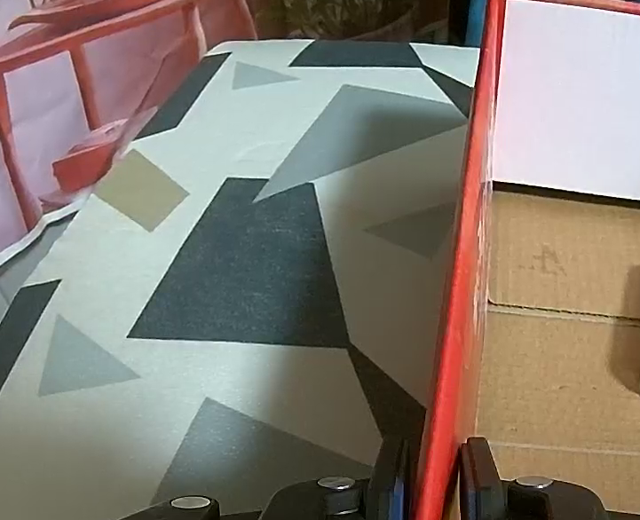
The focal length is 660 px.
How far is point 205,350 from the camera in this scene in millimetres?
298

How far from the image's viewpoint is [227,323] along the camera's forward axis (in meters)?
0.311

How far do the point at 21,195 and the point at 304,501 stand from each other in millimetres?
834

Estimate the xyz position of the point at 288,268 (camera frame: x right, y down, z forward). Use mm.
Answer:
(-16, 4, 338)

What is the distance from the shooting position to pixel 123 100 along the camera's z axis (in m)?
0.868

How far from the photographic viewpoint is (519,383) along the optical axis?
0.867ft

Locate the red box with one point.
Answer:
[462,275]

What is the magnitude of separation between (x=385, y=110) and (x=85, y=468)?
12.28 inches

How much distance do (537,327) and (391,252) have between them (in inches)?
3.49

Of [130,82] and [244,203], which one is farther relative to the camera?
[130,82]

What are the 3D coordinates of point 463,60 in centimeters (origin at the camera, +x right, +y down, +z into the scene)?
(11.2, -16.3, 51.4)

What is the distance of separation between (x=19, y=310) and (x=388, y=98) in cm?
28.7

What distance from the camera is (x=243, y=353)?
29.6 centimetres

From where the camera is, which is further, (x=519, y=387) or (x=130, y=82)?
(x=130, y=82)

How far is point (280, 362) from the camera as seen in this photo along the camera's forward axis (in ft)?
0.954

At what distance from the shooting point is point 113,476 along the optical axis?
24.8cm

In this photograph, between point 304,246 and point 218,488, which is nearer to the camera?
point 218,488

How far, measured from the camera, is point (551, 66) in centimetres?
31.4
